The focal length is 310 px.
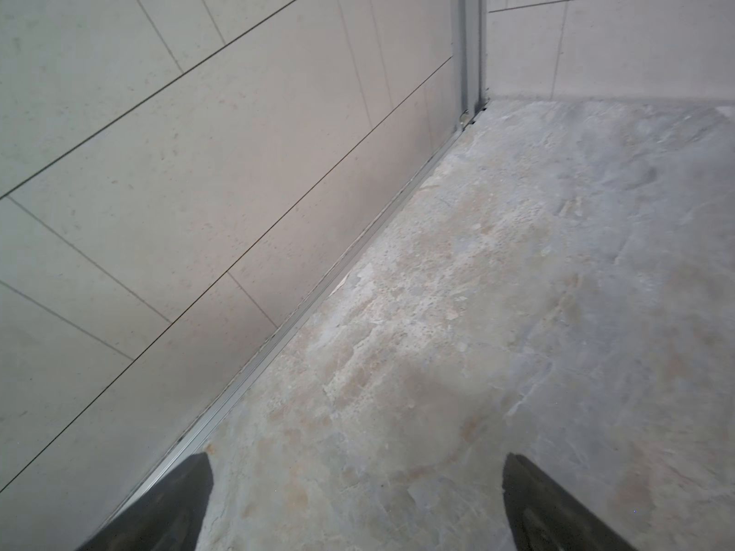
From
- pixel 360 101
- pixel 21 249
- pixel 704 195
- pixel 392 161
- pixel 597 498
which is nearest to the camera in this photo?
pixel 597 498

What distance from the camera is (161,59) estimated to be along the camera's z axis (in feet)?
0.605

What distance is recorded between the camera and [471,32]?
0.358 meters

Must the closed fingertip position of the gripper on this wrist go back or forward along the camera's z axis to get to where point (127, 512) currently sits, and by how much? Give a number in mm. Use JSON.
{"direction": "back", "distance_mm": 26}

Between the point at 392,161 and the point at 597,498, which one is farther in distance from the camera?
the point at 392,161

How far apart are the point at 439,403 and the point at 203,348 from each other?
0.664 ft

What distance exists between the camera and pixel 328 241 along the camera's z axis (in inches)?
12.76

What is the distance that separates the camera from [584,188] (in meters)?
0.258

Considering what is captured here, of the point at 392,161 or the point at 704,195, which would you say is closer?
the point at 704,195

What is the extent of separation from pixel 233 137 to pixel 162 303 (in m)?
0.128

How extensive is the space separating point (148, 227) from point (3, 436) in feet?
0.497

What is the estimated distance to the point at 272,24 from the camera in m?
0.220

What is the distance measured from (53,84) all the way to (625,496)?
33.8cm

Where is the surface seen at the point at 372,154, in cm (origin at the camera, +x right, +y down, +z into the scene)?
(0.5, -11.7, 32.6)

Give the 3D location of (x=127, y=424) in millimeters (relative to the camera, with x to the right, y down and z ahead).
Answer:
(-191, 111, 236)

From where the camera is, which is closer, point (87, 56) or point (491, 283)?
point (87, 56)

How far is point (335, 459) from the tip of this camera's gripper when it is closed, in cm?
11.1

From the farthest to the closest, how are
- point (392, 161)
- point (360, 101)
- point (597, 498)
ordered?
1. point (392, 161)
2. point (360, 101)
3. point (597, 498)

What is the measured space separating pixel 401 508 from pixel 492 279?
152mm

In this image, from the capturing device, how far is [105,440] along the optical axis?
0.229 meters

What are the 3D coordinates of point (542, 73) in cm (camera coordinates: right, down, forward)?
(19.4, -20.9, 35.3)

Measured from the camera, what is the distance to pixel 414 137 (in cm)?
35.9

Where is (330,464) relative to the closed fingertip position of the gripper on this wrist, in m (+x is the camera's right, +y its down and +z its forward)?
(-0.020, 0.056, 0.095)

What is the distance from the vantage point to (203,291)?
250 millimetres

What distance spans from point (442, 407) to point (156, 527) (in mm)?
156

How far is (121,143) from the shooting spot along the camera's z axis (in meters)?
0.184

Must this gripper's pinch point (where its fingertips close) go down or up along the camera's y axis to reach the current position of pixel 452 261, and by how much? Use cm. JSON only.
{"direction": "up", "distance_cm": 6.4}
